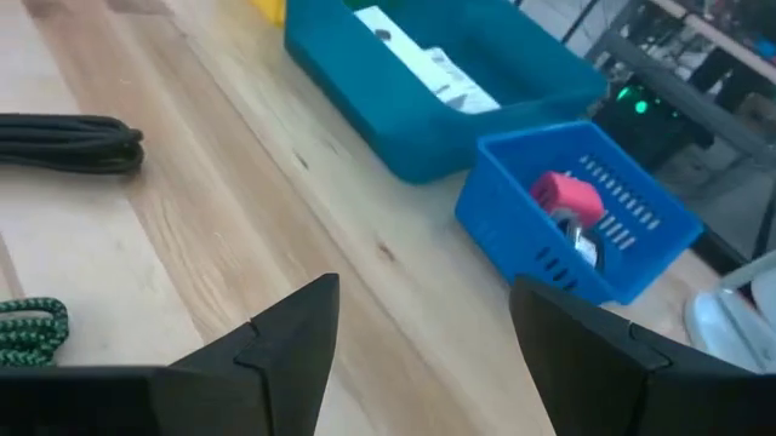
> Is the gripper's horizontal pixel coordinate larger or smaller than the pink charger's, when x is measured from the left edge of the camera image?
Smaller.
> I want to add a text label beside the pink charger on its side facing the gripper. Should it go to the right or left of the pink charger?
Left.
